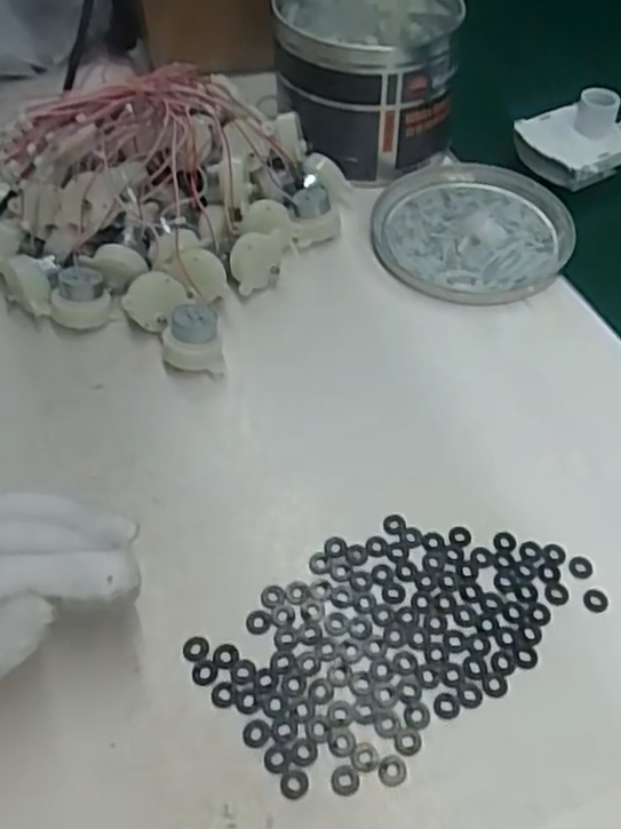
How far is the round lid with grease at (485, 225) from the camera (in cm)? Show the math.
Opposite edges: (369, 233), (576, 233)
Real size ≈ 13.9 cm
Size in the image = 576 - 369 = 207 px
Focal length ≈ 780 px
Distance from the camera = focal length * real size / size in the image = 780 * 13.9 / 207 = 52.4 cm
